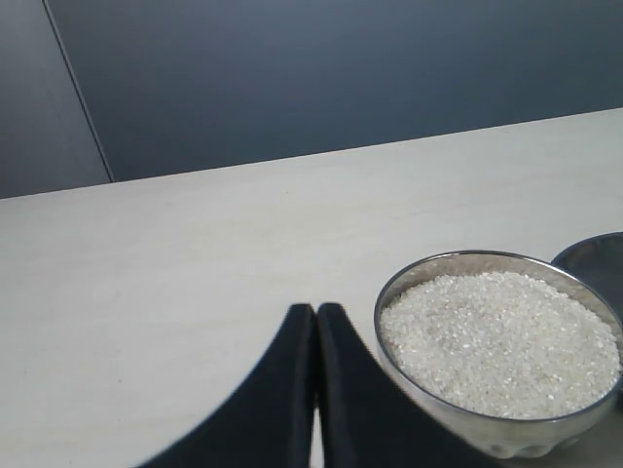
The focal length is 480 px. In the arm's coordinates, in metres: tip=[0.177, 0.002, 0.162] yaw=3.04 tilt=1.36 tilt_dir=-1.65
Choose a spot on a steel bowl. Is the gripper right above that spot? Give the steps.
Steel bowl: pixel (545, 431)
Where the gripper would land: below the picture
Offset right in the picture ≈ 0.098 m
Offset up in the picture ≈ 0.052 m
Picture right, in the arm's axes = (cos(yaw), sin(yaw)) = (cos(3.04), sin(3.04)) = (-0.995, 0.101)
Picture up, in the arm's axes = (-sin(yaw), cos(yaw)) = (-0.101, -0.995)
Move = offset right × picture right + offset up × picture up = 0.098 × (-0.995, 0.101) + 0.052 × (-0.101, -0.995) = (-0.103, -0.042) m
New position = tip + move = (0.177, 0.002) + (-0.103, -0.042) = (0.074, -0.040) m
Distance to move = √((-0.103)² + (-0.042)²) = 0.111 m
Lined up (within 0.02 m)? 0.111 ≥ 0.02, so no
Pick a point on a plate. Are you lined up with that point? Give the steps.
Plate: pixel (596, 257)
Where the gripper would land: below the picture
Offset right in the picture ≈ 0.222 m
Offset up in the picture ≈ 0.236 m
Picture right, in the arm's axes = (cos(yaw), sin(yaw)) = (cos(3.04), sin(3.04)) = (-0.995, 0.101)
Picture up, in the arm's axes = (-sin(yaw), cos(yaw)) = (-0.101, -0.995)
Move = offset right × picture right + offset up × picture up = 0.222 × (-0.995, 0.101) + 0.236 × (-0.101, -0.995) = (-0.245, -0.212) m
New position = tip + move = (0.177, 0.002) + (-0.245, -0.212) = (-0.068, -0.210) m
Distance to move = √((-0.245)² + (-0.212)²) = 0.324 m
Lined up (within 0.02 m)? 0.324 ≥ 0.02, so no
